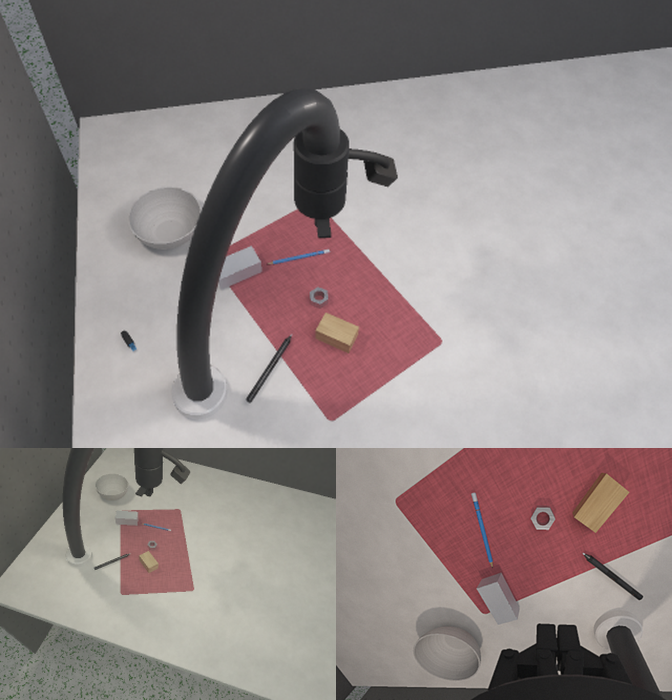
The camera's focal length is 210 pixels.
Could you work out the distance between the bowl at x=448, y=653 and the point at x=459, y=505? I get 33.6 cm.
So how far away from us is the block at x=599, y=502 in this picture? Around 28.4 cm.
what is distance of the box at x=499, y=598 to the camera About 38.1 cm.
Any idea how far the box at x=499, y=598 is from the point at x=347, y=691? Close to 57.7 cm.
